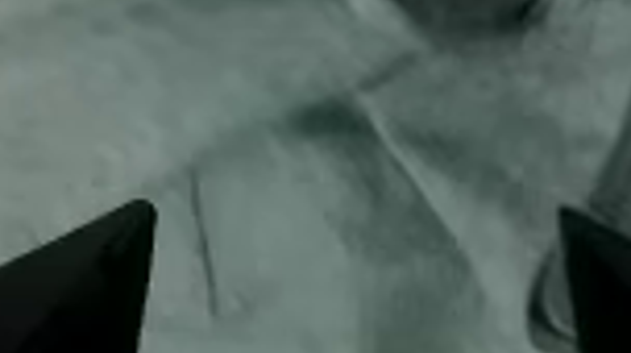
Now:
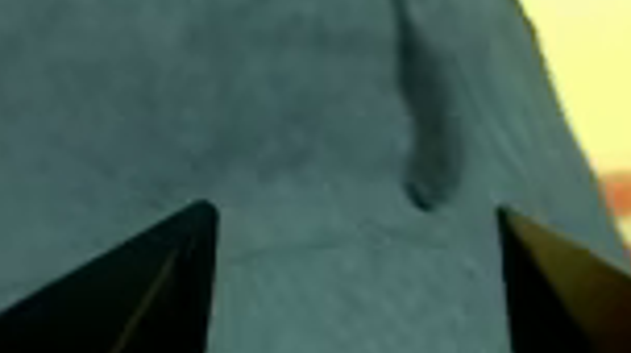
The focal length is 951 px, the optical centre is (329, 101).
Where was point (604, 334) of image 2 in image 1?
on the gripper
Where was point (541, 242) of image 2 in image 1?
on the gripper
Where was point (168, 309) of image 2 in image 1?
on the gripper
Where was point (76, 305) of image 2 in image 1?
on the gripper
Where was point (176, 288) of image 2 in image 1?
on the gripper
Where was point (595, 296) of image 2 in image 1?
on the gripper
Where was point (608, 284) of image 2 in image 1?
on the gripper
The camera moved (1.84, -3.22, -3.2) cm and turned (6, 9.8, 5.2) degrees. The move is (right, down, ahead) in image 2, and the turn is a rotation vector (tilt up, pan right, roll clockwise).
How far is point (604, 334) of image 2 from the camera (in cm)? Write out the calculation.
Same point in image 1: it moves with the camera, so can't triangulate
Estimated depth ~ 13.2 cm
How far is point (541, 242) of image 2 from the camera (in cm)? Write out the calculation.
Same point in image 1: it moves with the camera, so can't triangulate
Estimated depth ~ 17.2 cm
